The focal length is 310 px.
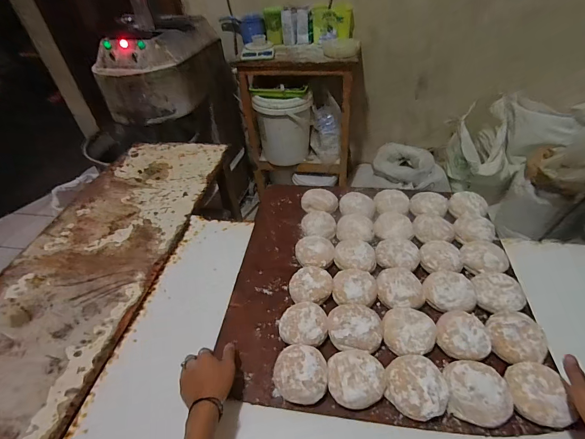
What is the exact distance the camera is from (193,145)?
1146mm

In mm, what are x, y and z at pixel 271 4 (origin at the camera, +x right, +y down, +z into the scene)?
(-105, -1094, 1597)

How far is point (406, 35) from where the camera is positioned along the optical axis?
1.57m

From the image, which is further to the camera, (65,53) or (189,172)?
(65,53)

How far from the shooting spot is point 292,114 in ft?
5.03

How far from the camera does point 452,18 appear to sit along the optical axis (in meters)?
1.48

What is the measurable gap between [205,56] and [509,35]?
4.727 ft

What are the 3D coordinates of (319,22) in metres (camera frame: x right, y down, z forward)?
(0.132, -0.956, 1.521)

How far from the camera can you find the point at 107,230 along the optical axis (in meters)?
0.84

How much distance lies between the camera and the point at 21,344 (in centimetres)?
61.1

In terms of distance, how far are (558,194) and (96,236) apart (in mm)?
1650

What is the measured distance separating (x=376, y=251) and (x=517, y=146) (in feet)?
4.64

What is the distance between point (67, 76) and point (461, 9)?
2.33 metres

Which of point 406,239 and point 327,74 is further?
point 327,74

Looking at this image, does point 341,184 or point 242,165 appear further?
point 242,165

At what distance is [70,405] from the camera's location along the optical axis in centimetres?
52.6

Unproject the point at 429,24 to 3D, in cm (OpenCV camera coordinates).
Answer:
(66.6, -94.5, 152.4)

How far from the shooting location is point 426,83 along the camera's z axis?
5.625ft

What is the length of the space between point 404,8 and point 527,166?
36.40 inches

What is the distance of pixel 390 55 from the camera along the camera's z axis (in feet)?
5.39

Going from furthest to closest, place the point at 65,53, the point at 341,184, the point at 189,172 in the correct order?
the point at 65,53 → the point at 341,184 → the point at 189,172

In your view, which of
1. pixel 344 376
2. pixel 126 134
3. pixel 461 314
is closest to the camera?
pixel 344 376

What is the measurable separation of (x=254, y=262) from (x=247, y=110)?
1.15 metres
